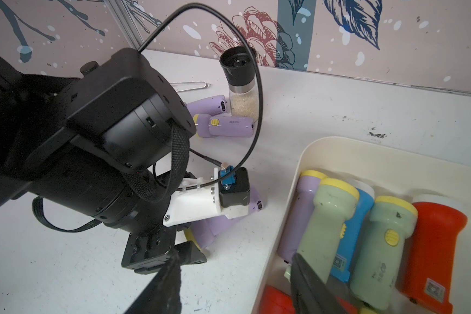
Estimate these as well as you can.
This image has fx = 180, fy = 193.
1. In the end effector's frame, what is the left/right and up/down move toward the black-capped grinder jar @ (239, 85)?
It's 0.2 inches right and 2.0 inches up.
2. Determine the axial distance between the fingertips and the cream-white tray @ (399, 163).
I'd say 5.9 inches.
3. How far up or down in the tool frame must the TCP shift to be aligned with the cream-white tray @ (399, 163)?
It's 1.0 inches down.
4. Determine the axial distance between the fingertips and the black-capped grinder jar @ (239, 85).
I'd say 11.0 inches.
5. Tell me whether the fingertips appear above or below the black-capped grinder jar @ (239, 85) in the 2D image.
The fingertips appear below the black-capped grinder jar @ (239, 85) in the 2D image.
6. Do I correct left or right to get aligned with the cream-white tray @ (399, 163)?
I'm going with right.
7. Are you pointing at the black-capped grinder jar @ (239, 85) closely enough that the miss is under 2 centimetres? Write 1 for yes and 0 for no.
0
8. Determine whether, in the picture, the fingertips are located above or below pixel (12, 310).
In the picture, the fingertips are above pixel (12, 310).
